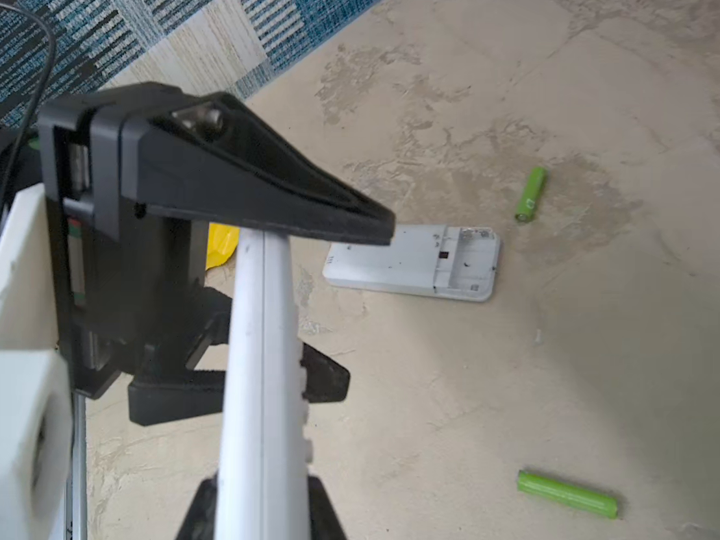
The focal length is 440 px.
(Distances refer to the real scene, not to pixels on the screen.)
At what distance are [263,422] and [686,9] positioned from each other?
0.491m

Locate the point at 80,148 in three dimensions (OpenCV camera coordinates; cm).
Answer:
(-7.9, -3.3, 11.1)

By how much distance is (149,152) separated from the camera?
0.355 ft

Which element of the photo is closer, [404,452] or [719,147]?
[404,452]

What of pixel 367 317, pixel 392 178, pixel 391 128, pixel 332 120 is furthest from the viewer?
pixel 332 120

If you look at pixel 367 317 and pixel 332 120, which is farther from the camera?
pixel 332 120

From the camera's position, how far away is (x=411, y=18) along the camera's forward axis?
55.0 cm

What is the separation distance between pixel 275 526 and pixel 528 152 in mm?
379

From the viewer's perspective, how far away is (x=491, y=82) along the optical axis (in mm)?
450

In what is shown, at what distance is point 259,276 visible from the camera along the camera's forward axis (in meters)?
0.113

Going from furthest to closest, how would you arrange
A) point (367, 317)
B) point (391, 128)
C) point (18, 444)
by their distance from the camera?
point (391, 128)
point (367, 317)
point (18, 444)

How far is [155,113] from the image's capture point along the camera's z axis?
0.116 metres

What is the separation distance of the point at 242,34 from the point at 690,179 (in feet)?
1.756

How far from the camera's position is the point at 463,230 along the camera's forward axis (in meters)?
0.360

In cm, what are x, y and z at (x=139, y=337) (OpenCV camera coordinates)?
(-7.8, 2.3, 14.4)

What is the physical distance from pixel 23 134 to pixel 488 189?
33.5 centimetres

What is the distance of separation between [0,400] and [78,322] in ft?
0.241

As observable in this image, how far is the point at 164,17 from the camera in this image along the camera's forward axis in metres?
0.547

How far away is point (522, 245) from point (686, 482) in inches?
6.06

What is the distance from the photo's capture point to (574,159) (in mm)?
379

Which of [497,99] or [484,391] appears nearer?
[484,391]

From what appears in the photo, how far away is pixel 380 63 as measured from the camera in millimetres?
525

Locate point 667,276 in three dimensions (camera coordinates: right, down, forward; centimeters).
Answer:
(18.0, 0.3, 31.6)
